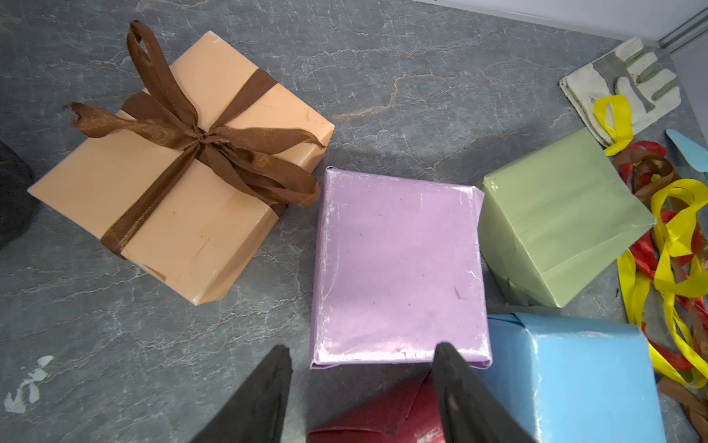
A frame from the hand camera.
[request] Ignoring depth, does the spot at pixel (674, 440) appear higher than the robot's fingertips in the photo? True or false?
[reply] false
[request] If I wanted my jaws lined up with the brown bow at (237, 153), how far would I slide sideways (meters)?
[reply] left 0.092 m
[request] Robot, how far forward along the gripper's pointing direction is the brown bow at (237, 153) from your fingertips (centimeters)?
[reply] about 13.0 cm
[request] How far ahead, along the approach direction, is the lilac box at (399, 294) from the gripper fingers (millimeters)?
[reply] about 75 mm
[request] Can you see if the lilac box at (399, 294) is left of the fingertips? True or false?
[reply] false
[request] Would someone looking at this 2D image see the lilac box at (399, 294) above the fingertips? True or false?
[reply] true
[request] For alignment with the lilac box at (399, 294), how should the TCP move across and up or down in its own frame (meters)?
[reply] right 0.031 m, down 0.039 m
